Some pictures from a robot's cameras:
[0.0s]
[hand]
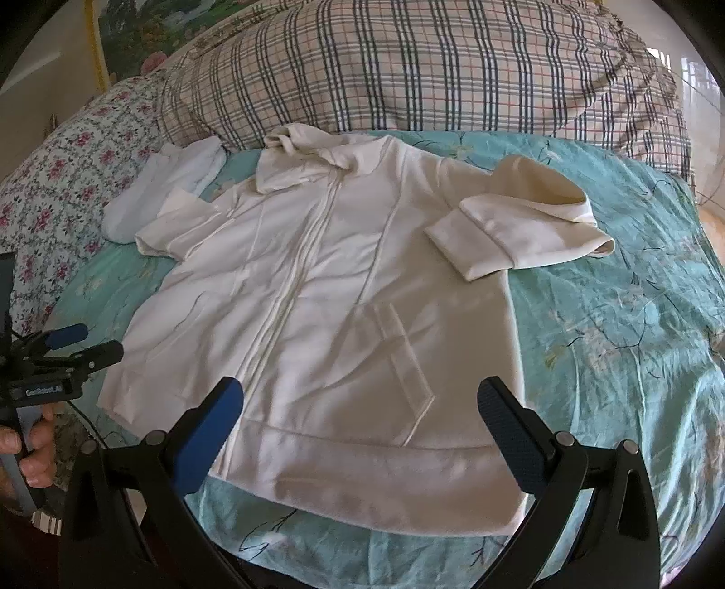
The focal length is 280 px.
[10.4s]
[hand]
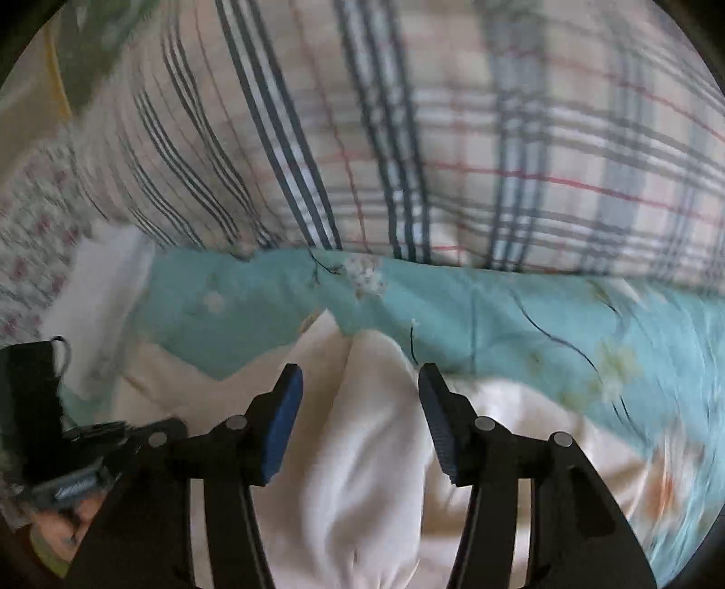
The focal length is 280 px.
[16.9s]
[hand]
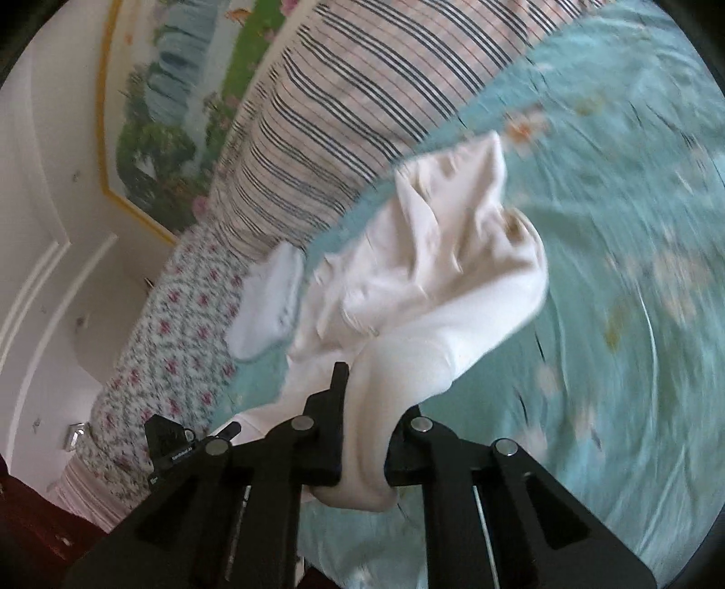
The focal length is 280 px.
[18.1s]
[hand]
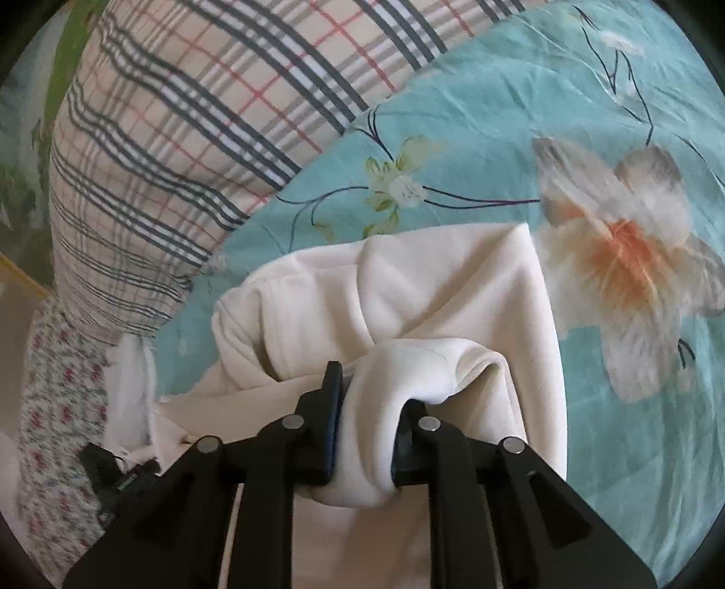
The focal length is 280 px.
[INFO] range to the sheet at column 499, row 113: 116 mm
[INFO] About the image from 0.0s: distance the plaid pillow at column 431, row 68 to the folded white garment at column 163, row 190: 646 mm
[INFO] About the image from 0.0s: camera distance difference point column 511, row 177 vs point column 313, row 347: 62 mm
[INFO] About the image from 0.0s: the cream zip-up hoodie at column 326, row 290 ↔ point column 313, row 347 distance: 68 mm
